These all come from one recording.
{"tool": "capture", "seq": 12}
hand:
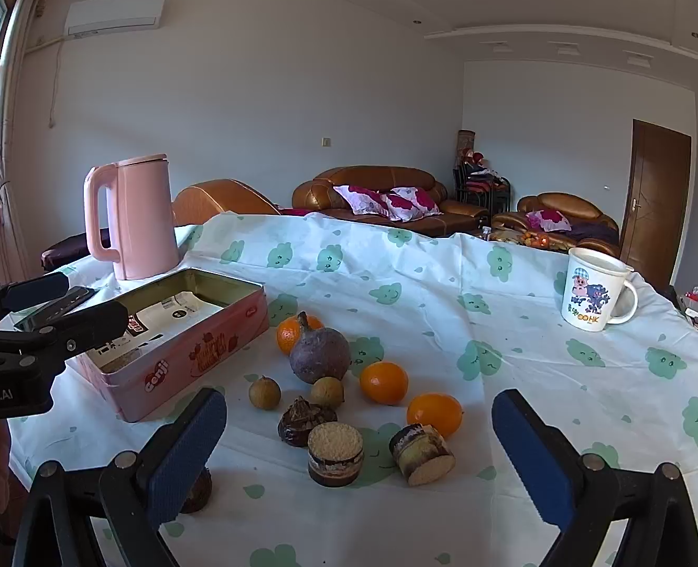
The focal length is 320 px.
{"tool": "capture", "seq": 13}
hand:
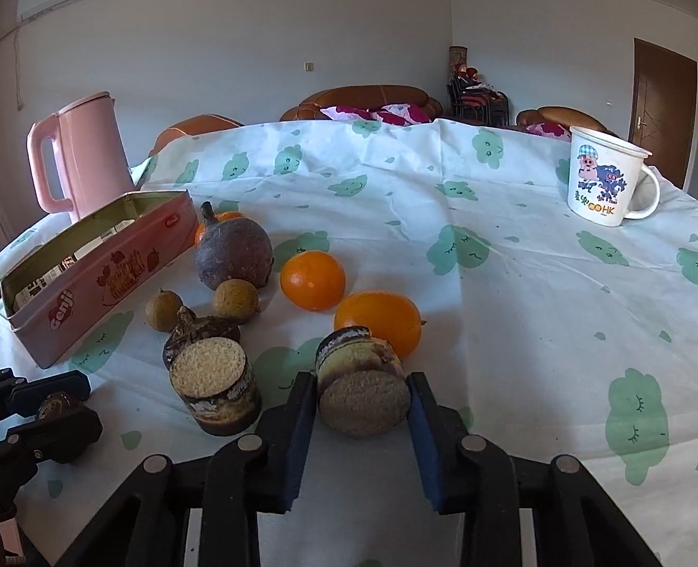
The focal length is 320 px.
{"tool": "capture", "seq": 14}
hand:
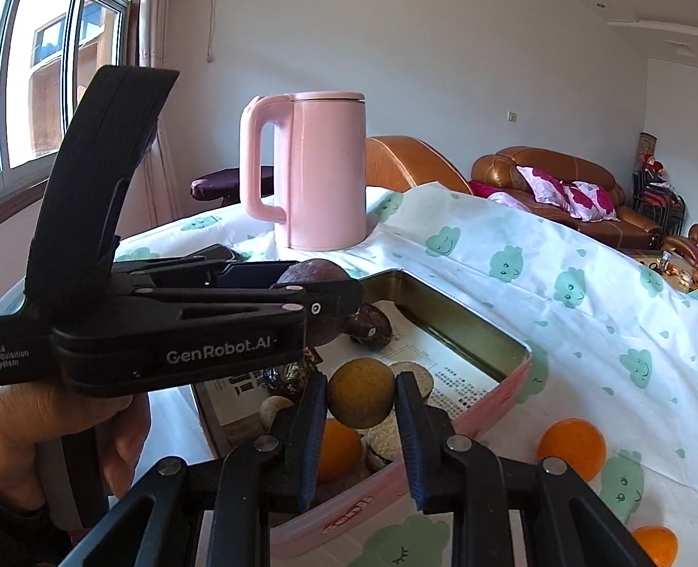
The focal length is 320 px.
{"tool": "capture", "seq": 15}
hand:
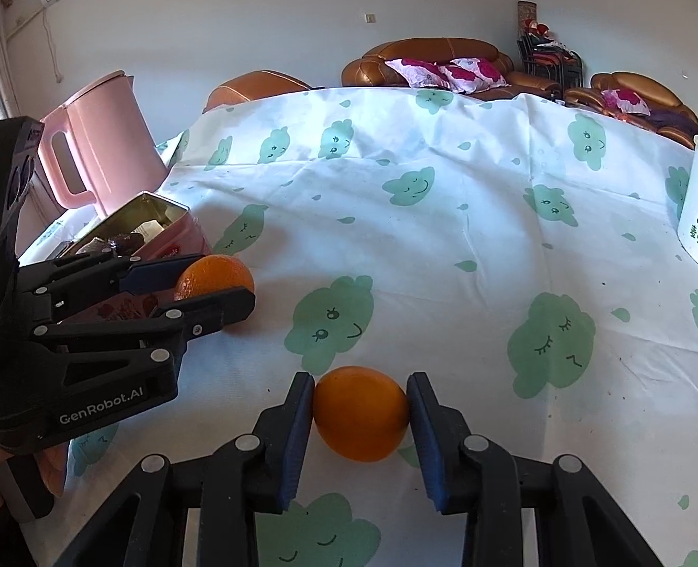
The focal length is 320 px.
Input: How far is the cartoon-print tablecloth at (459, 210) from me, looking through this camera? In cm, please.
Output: 22.8 cm.
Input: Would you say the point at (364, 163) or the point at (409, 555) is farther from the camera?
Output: The point at (364, 163).
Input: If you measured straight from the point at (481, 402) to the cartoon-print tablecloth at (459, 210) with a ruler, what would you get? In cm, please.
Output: 15.1 cm.
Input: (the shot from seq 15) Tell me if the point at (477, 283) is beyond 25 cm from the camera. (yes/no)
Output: No.
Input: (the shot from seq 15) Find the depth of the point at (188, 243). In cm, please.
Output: 20.6 cm.
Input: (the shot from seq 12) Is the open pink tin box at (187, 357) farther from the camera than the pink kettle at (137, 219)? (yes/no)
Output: No.
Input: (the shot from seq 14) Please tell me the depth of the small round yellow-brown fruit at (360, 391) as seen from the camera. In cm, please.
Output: 10.9 cm.
